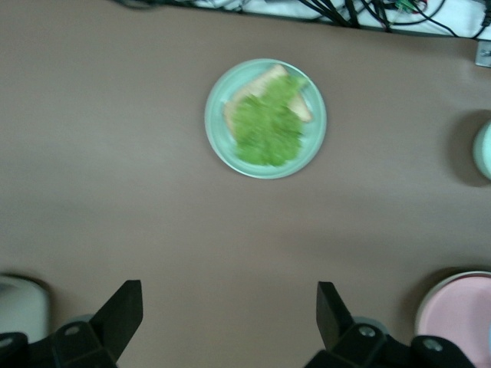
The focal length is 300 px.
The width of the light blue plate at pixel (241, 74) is 21 centimeters.
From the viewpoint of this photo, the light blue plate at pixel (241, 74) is 51 centimeters away.
